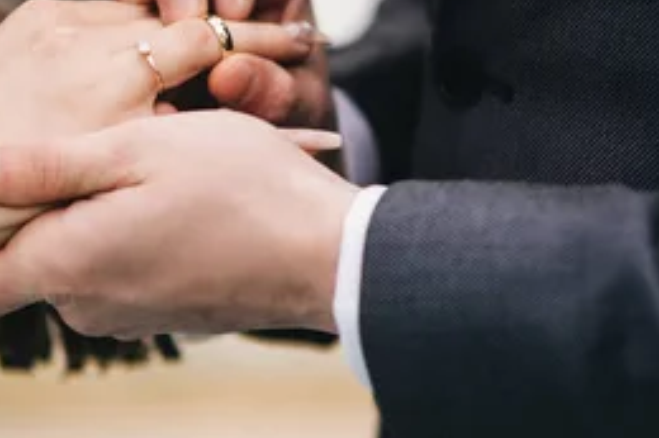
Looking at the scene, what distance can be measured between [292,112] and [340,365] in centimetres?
248

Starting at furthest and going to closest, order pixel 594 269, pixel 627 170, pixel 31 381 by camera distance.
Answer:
pixel 31 381, pixel 627 170, pixel 594 269

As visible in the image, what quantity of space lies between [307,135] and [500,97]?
13 centimetres

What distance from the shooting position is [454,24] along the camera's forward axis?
1.01 meters

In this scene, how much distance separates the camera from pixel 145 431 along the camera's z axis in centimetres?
335

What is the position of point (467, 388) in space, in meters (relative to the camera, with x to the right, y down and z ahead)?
(0.07, 0.09, 0.83)

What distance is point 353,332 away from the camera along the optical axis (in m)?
0.85

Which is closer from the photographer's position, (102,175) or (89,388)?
(102,175)

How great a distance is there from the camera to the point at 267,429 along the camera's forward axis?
3357mm

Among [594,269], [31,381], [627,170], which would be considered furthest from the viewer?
[31,381]

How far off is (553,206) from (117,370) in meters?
2.66

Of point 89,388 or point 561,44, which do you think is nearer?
point 561,44

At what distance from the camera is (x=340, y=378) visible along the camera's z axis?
352 cm

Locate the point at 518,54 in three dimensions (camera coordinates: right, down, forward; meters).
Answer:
(0.12, -0.10, 0.98)

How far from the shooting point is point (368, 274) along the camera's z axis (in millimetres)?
831

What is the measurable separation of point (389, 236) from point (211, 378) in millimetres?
2685

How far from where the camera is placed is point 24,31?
1.00 m

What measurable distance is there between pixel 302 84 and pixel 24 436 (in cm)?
236

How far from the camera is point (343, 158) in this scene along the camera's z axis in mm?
1252

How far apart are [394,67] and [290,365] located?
219cm

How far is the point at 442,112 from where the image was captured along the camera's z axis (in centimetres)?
113

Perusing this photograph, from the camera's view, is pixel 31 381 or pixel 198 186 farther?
pixel 31 381

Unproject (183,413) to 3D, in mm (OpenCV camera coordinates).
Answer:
(-315, 422, 3394)
